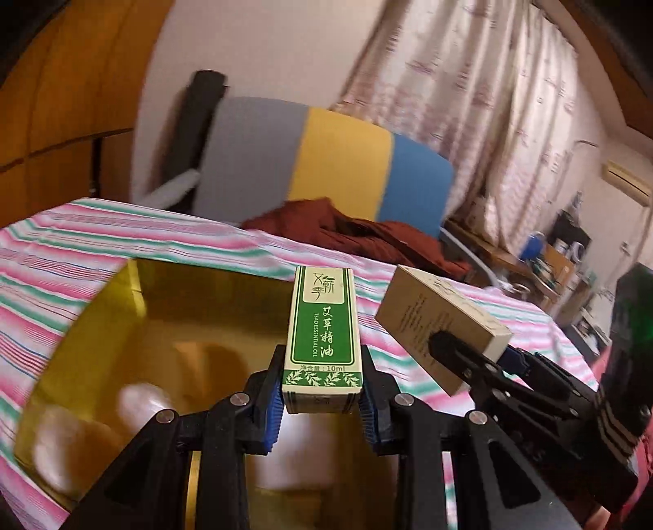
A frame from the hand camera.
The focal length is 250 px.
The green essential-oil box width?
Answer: 33 mm.
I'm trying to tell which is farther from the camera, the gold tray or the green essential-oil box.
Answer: The gold tray.
